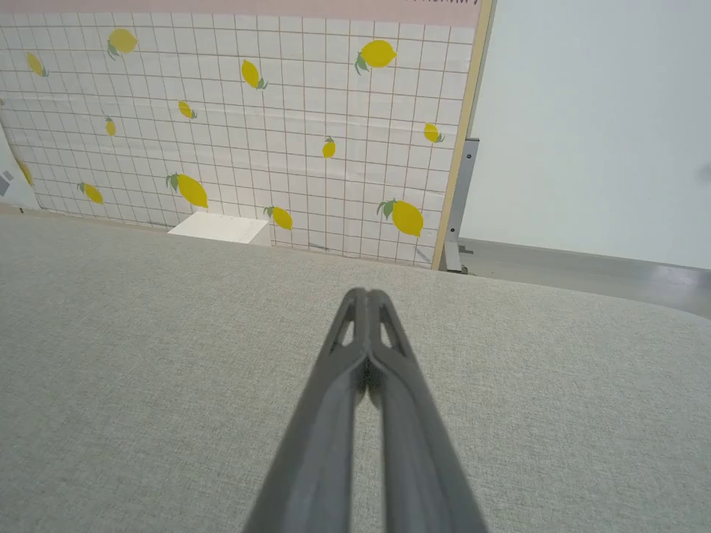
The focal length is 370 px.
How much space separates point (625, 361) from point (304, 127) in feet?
2.495

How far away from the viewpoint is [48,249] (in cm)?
42.8

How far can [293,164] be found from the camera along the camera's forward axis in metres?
0.906

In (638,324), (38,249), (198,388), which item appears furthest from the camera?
(38,249)

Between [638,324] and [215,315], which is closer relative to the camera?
[215,315]

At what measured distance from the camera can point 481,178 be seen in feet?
3.372

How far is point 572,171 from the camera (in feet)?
3.186

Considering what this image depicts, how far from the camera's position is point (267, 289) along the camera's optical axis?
37.2 centimetres

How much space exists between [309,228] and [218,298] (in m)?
0.654

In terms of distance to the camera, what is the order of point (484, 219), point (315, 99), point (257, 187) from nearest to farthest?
point (315, 99)
point (257, 187)
point (484, 219)

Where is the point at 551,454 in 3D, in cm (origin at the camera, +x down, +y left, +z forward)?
(12.5, -13.0, 24.1)

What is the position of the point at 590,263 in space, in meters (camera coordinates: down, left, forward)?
(-0.007, -0.710, 1.097)

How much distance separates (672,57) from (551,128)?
28.1 centimetres

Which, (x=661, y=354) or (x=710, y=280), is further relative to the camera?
(x=710, y=280)

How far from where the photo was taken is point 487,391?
0.280 m

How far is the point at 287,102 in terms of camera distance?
0.831 m

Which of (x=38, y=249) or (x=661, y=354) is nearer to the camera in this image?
(x=661, y=354)

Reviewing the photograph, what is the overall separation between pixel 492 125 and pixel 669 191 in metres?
0.502

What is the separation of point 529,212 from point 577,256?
208 mm

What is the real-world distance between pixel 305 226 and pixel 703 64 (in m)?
1.010

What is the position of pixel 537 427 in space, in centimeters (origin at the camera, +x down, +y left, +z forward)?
(11.4, -12.8, 25.7)

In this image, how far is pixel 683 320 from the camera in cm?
39.4

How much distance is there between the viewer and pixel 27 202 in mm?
1152
